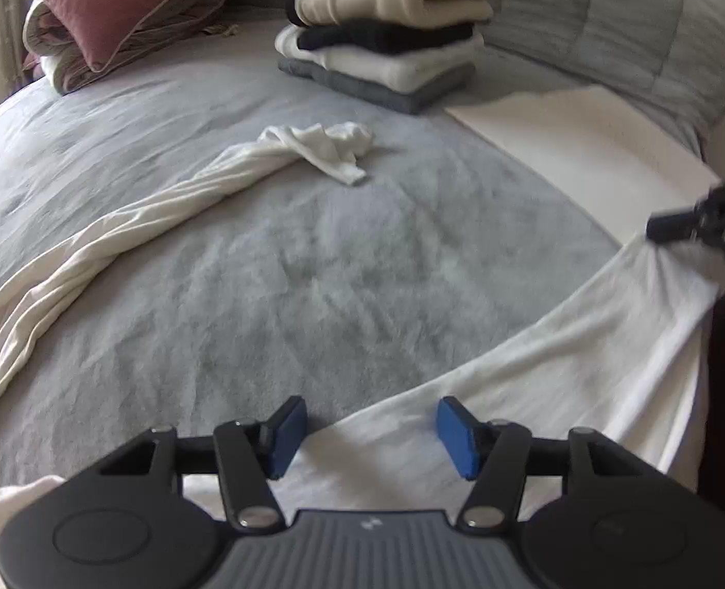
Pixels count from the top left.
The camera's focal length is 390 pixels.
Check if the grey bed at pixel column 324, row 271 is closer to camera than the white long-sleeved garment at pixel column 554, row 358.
No.
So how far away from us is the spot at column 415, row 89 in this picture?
35.2 centimetres.
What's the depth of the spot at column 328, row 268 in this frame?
21.6 centimetres.
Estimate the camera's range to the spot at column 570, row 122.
34.4 centimetres.
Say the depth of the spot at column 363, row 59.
33.3 centimetres.
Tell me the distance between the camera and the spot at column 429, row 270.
21.6 centimetres.
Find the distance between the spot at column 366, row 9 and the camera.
28.7 centimetres.
